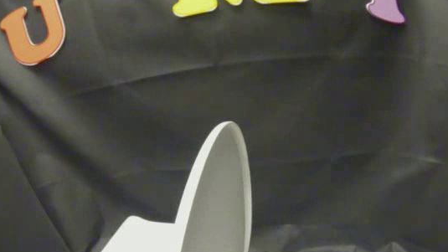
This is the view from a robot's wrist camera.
<question>If you measured from the camera, would the spot at (107, 228) or the spot at (41, 89) be closer? Return JSON.</question>
<answer>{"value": "spot at (41, 89)"}</answer>
<question>depth from camera for the spot at (352, 172)
I need it in inches. No need to be exact. Return JSON.</question>
<answer>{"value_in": 35}</answer>
<question>distance camera the spot at (240, 123)
I need it in inches. No need to be exact. Return JSON.</question>
<answer>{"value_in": 35}</answer>
<question>How much distance separates the camera from the spot at (406, 192)? I need it in inches. No need to be exact. Return JSON.</question>
<answer>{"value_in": 33}</answer>
<question>Estimate how far the spot at (240, 123) lies from the spot at (168, 87) in the physical scene. I need it in inches. No need to be exact. Return JSON.</question>
<answer>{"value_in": 10}</answer>
